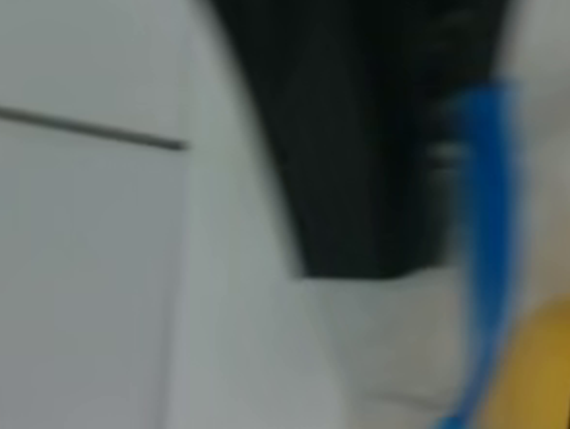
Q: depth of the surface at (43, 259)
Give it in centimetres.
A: 53.8 centimetres
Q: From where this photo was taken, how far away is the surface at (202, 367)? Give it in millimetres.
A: 498 millimetres
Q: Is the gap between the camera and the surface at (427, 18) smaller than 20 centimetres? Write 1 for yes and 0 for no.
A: 1
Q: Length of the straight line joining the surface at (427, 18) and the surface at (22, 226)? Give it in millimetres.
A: 414 millimetres
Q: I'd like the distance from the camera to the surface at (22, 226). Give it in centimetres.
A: 54.0 centimetres
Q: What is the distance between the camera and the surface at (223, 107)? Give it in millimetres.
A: 504 millimetres
